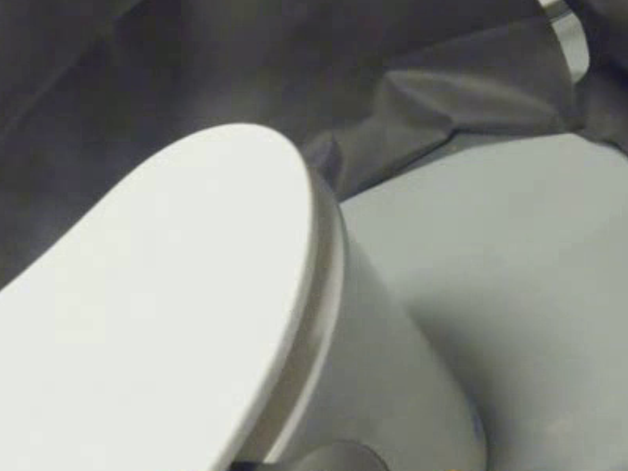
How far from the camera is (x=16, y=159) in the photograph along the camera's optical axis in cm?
86.8

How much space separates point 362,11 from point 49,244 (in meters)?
0.846

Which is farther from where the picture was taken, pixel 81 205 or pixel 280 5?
pixel 81 205

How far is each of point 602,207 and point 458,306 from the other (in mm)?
252

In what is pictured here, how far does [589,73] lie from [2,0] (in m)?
0.971

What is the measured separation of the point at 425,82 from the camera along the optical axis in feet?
2.936

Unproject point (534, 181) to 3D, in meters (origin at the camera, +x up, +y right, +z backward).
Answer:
(0.097, 0.321, -0.693)

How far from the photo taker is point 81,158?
0.926 meters

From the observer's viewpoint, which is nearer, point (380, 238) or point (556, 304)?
point (556, 304)

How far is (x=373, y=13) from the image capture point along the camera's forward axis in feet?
2.708

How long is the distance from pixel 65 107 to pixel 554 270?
870mm

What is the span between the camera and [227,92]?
0.934 meters

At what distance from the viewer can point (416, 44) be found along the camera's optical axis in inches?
33.98

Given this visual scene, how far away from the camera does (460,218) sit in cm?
72.0

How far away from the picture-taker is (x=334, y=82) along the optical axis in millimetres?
953

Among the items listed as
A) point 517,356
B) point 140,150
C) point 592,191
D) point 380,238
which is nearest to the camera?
point 517,356

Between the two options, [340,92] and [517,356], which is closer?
[517,356]

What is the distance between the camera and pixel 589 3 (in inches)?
18.46

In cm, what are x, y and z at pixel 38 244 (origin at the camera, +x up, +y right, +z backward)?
(-0.9, -61.2, -101.3)

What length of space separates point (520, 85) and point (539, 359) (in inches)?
22.00

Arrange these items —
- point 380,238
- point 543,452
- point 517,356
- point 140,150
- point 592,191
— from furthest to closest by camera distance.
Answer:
point 140,150 > point 380,238 > point 592,191 > point 517,356 > point 543,452

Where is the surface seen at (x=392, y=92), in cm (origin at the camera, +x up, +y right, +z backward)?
(32.1, 15.0, -94.0)

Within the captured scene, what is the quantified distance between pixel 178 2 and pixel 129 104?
0.242 metres
